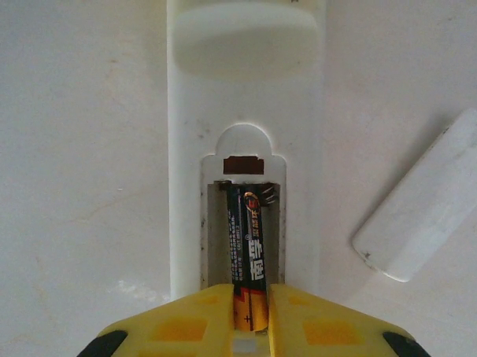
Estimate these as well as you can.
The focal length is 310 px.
1. From the white battery cover located at (429, 206), is the gripper toward the right or left edge of the image?
left
2. right or left: where does the remote control have to go to get to the white battery cover located at (429, 206)?
right
3. Tell me whether the remote control needs to go down or up in the image to reach the white battery cover located at (429, 206).
down
